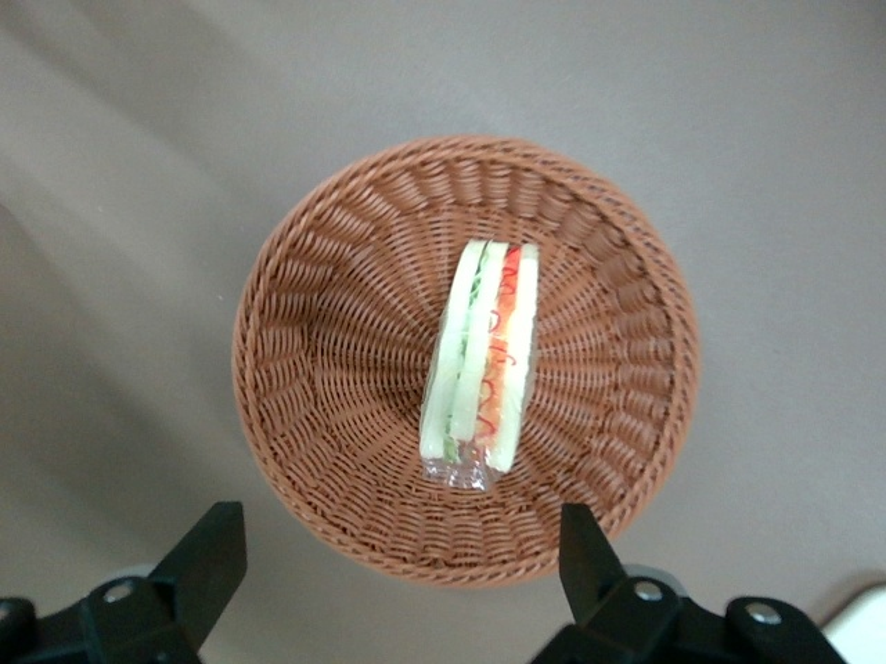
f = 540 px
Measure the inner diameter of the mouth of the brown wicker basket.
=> 274 mm
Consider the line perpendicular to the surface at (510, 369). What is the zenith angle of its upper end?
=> 40 degrees
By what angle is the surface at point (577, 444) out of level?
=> 3 degrees
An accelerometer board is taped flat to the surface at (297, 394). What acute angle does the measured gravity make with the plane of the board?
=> 28 degrees
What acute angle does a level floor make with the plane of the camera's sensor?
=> 10 degrees
